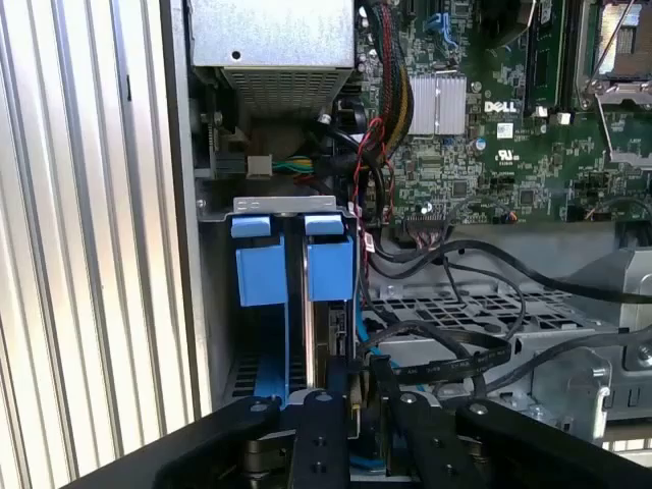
checking depth order, the surface at (51, 68) or the disk at (332, 307) nearer the camera?
A: the disk at (332, 307)
B: the surface at (51, 68)
A: the disk at (332, 307)
What's the distance to the surface at (143, 114) from the camera position?
A: 18 centimeters
B: 30 centimeters
B: 30 centimeters
How much distance separates the camera from the surface at (63, 451)?
A: 33 centimeters
B: 19 centimeters
A: 33 centimeters
Depth reading at the surface at (55, 96)?
A: 29 centimeters
B: 16 centimeters
A: 29 centimeters
